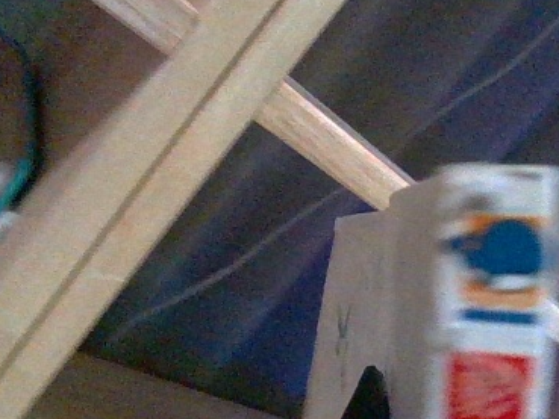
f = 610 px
distance camera to the surface at (17, 316)	22.9 centimeters
the surface at (68, 209)-to-surface at (26, 195) depth gap	3.6 centimeters
the surface at (38, 152) behind the surface at (318, 124) (depth)	4.1 centimeters
the surface at (129, 215) distance from viewpoint	22.3 centimeters
camera range to the surface at (455, 274)	5.8 centimeters
